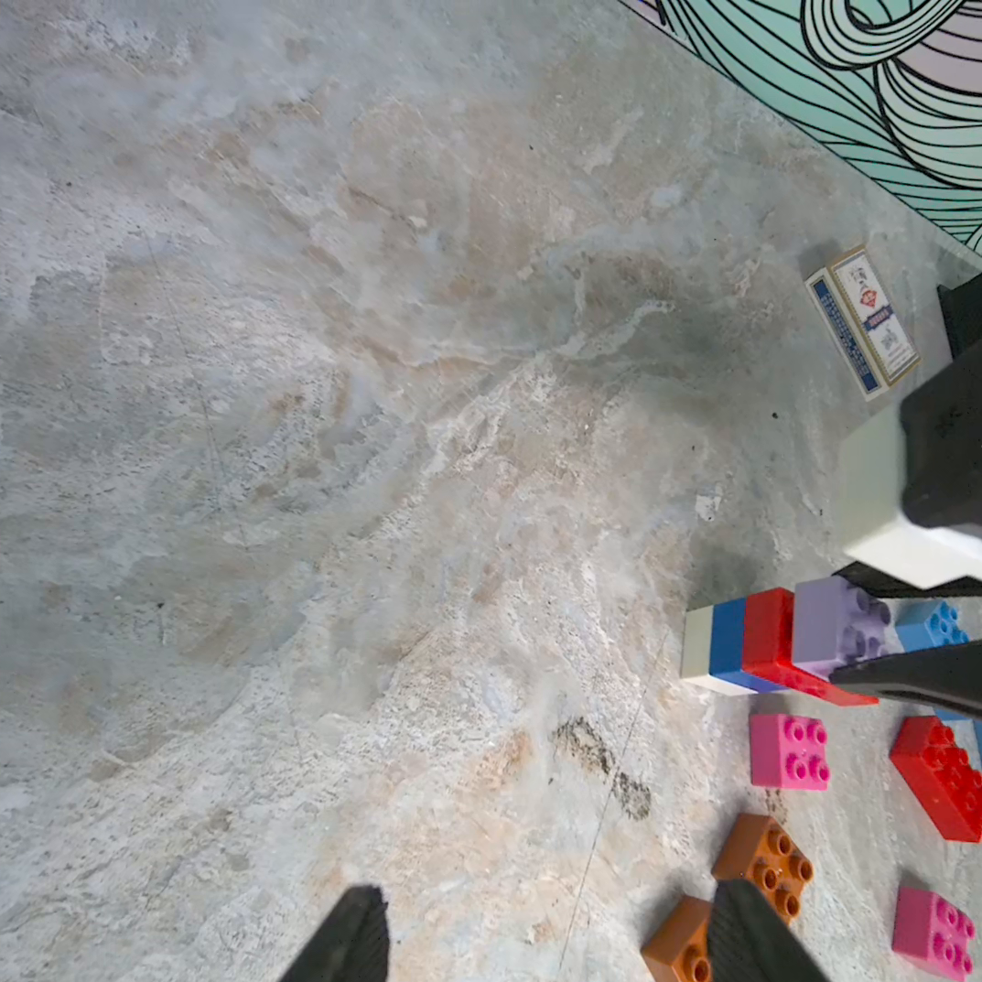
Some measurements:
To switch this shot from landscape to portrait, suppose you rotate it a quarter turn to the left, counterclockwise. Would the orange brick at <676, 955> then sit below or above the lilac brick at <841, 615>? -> Below.
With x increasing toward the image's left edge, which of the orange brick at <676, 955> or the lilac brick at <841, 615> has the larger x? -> The orange brick.
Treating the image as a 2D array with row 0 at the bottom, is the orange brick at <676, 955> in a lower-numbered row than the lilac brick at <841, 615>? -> Yes.
